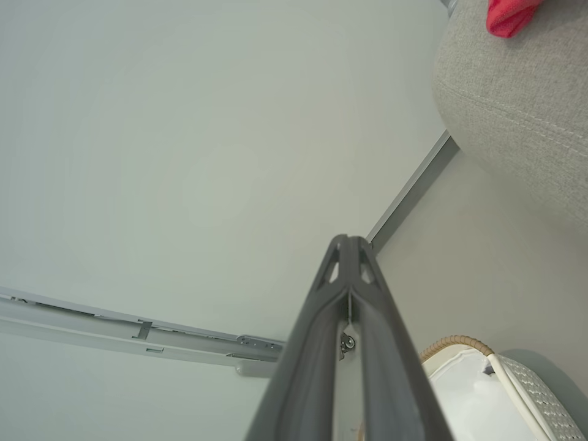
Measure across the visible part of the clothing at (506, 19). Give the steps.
True size ≈ 3.0 cm
Edge pixels: (486, 19), (531, 19)
Apparent size = 531 − 486 = 45 px
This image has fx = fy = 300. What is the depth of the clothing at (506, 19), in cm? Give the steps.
Depth = focal length × true size ÷ apparent size = 300 × 3.0 ÷ 45 = 20.0 cm
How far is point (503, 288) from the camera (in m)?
0.509
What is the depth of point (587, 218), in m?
0.189
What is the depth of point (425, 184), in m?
0.773
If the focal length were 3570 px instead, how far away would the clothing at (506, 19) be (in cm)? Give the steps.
Depth = focal length × true size ÷ apparent size = 3570 × 3.0 ÷ 45 = 238.0 cm
